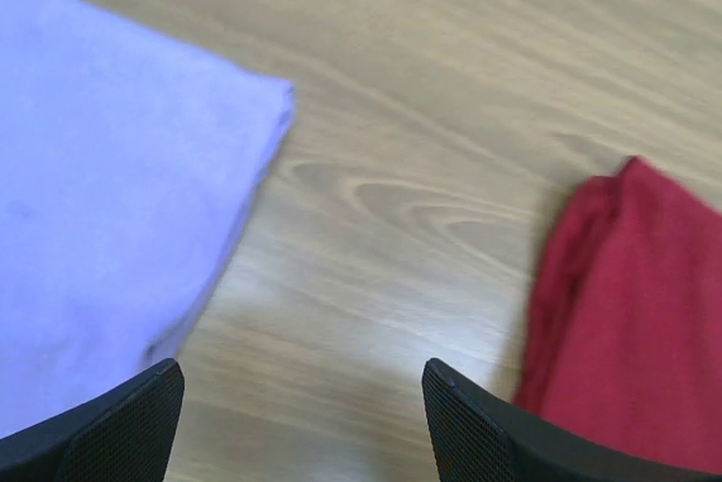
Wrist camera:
gap fingertips the crimson cloth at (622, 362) ... 9.1 in
